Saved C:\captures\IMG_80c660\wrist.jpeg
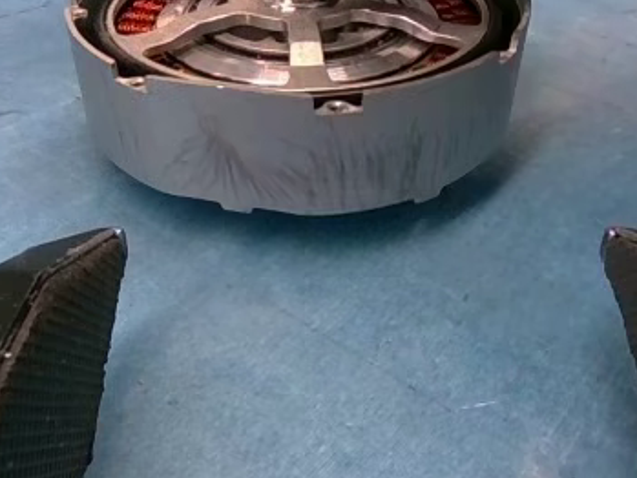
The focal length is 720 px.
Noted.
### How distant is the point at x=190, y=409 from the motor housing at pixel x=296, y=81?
5.6 centimetres

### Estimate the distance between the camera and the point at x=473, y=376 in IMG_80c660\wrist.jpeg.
11.5 centimetres

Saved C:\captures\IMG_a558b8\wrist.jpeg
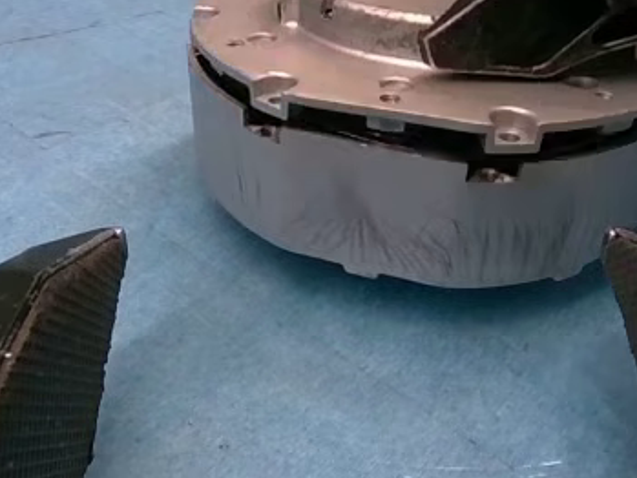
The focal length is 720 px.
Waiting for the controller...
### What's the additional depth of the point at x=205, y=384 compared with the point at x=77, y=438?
2.5 centimetres

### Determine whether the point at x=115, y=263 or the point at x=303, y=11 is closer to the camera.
the point at x=115, y=263

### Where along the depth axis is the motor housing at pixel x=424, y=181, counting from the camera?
10.8 centimetres

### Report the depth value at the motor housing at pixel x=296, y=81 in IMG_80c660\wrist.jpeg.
12.2 centimetres

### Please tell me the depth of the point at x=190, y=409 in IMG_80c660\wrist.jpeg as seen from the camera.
10.8 centimetres

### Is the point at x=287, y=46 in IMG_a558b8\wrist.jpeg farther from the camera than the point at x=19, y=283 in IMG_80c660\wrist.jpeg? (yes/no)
yes

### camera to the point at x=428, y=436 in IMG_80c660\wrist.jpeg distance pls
10.7 centimetres

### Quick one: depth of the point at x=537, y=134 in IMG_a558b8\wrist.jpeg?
9.7 centimetres

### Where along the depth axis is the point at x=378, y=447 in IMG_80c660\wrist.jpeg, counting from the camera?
10.5 centimetres

